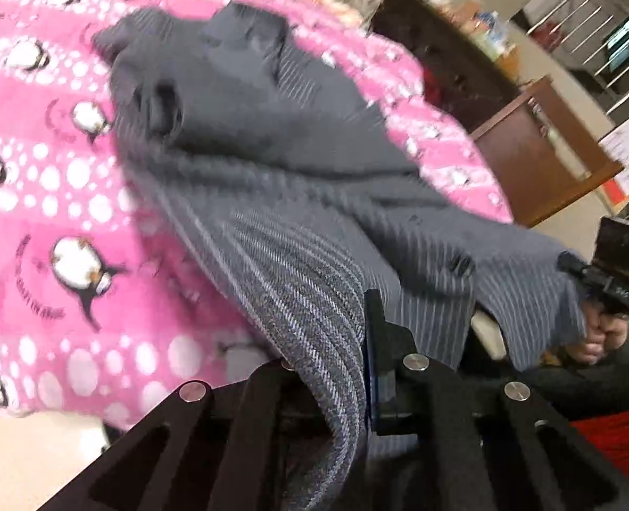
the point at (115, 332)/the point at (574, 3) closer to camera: the point at (115, 332)
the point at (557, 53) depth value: 5.0 feet
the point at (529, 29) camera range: 5.4 feet
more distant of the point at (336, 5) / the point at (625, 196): the point at (625, 196)
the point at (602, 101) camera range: 4.4 feet
